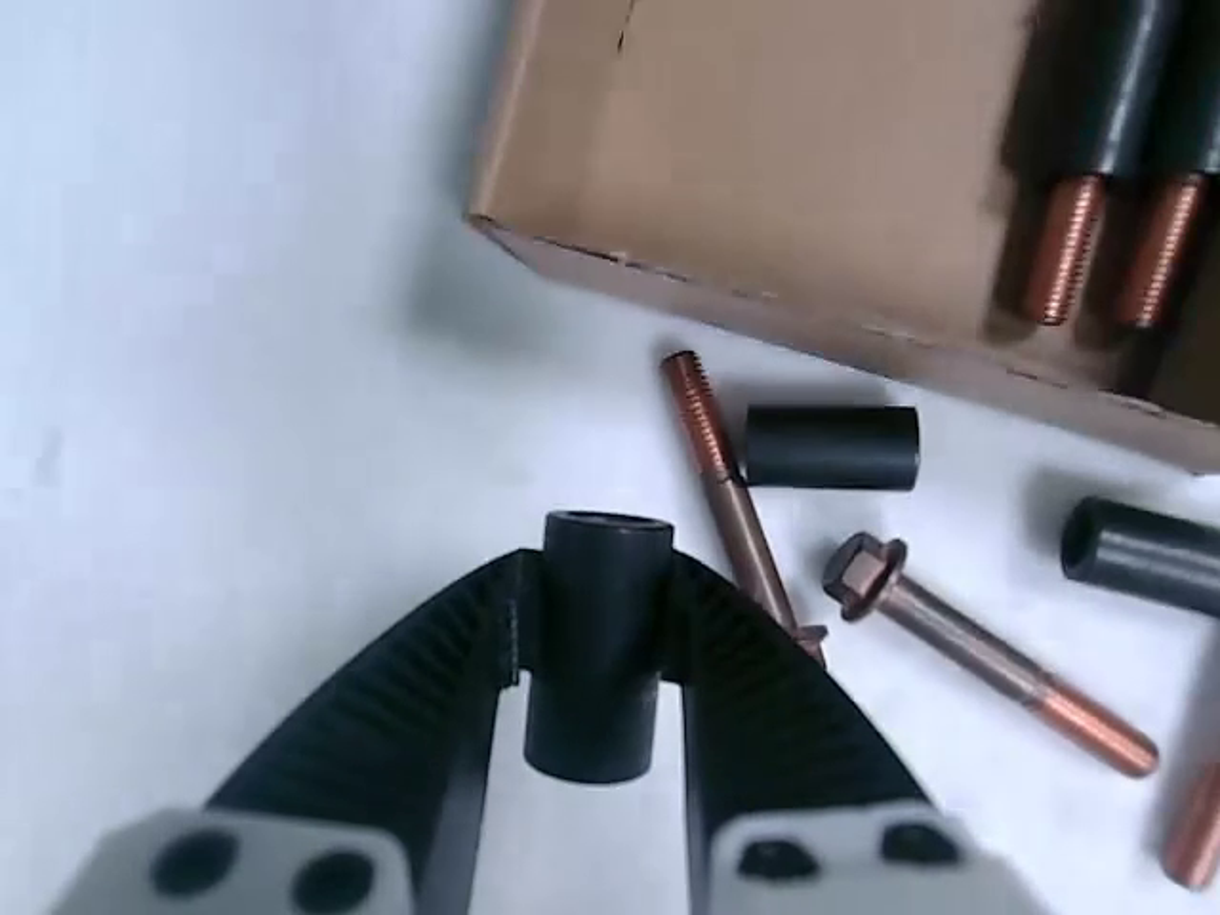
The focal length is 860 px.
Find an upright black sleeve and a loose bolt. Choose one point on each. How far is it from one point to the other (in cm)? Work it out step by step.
Upright black sleeve: at (595, 658), depth ≈ 12.8 cm
Loose bolt: at (729, 492), depth ≈ 18.7 cm
Difference in the image plane ≈ 3.5 cm
Depth difference = 18.7 − 12.8 = 5.9 cm
Distance = √(difference in the image plane² + depth difference²) = √(3.5² + 5.9²) = 6.9 cm
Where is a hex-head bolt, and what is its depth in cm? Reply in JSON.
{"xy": [992, 658], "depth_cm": 17.7}
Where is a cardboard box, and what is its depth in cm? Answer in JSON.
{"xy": [801, 172], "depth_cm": 19.0}
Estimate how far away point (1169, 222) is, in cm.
16.6
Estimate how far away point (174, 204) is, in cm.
20.9
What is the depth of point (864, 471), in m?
0.176
